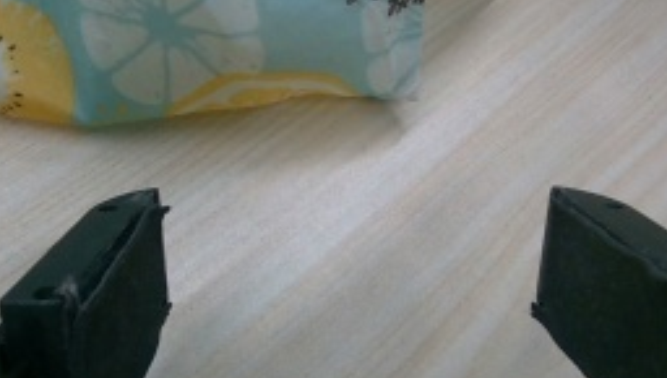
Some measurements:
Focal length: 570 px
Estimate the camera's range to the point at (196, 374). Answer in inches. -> 4.4 in
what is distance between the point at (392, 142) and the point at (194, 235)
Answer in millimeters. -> 54 mm
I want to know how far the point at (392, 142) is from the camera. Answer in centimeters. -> 14.4 cm
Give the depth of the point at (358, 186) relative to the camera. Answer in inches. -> 5.4 in
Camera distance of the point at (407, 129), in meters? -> 0.146 m
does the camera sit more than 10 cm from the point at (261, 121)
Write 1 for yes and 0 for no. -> 1
